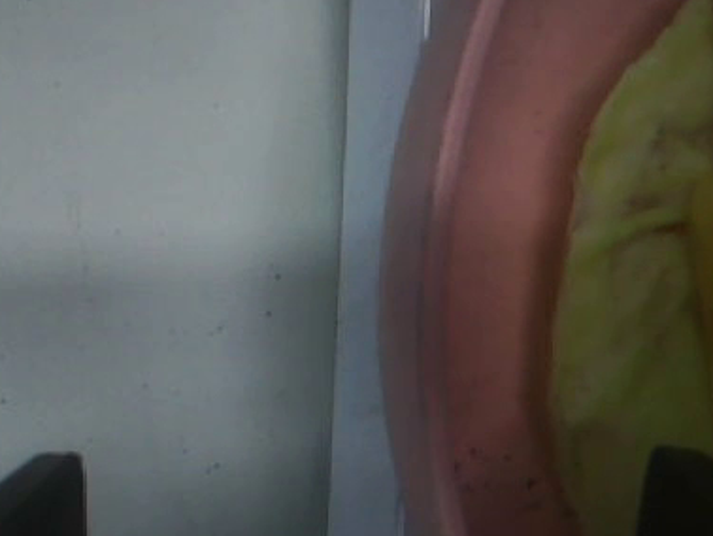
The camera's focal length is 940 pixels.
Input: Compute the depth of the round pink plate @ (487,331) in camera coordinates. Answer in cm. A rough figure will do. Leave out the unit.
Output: 15
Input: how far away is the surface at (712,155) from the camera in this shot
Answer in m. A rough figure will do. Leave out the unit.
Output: 0.16
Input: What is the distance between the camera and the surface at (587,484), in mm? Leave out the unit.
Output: 156
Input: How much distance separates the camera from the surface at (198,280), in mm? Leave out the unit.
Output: 199
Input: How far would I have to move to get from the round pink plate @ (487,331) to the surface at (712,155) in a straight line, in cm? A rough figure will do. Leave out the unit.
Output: 5
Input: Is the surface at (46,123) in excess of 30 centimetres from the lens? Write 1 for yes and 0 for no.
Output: 0
